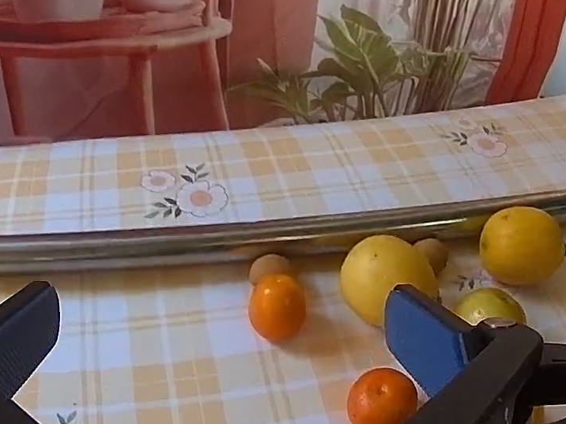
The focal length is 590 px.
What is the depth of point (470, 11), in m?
0.749
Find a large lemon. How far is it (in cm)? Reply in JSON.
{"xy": [377, 264], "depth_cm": 33.5}
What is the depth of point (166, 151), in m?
0.500
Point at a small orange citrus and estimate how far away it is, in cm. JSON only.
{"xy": [276, 306], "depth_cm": 33.6}
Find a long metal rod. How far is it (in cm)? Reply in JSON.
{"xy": [302, 235], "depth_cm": 38.7}
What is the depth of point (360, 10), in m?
0.758
